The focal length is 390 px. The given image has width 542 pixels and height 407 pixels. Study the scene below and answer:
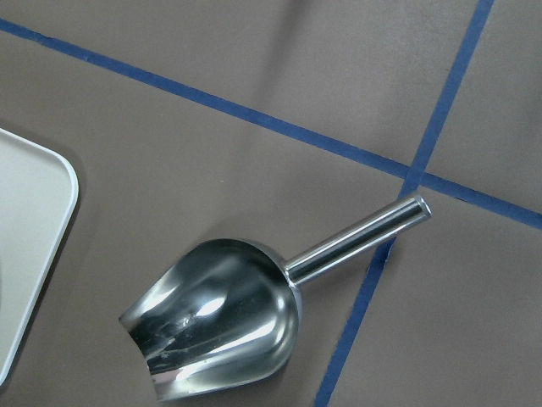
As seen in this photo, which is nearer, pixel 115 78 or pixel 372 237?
pixel 372 237

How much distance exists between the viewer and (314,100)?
0.975ft

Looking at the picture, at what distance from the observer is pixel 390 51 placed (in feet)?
0.947

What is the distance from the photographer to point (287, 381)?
0.290 m

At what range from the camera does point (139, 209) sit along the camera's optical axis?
31.8 centimetres

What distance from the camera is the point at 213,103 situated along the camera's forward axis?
1.022ft

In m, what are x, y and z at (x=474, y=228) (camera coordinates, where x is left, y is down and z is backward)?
(-0.141, 0.018, -0.272)

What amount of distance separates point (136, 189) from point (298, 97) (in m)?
0.149

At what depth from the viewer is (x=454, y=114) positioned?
0.278m

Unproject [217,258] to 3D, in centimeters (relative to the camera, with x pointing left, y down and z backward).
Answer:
(3.8, 3.9, -27.0)

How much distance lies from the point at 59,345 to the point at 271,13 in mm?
320

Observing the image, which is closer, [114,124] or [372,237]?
[372,237]

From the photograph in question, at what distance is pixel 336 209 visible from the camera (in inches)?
11.40

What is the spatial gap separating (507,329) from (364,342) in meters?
0.096

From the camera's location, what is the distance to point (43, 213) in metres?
0.330

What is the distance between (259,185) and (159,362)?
6.15 inches

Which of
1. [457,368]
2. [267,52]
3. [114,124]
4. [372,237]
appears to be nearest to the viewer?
[372,237]

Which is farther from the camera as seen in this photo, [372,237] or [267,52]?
[267,52]

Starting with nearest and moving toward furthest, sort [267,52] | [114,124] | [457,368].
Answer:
[457,368], [267,52], [114,124]

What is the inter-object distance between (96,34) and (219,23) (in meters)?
0.110

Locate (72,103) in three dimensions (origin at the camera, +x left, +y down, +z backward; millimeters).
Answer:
(171, -85, -335)

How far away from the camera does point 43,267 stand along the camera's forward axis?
0.323m

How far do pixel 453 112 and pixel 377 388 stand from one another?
20.4 centimetres
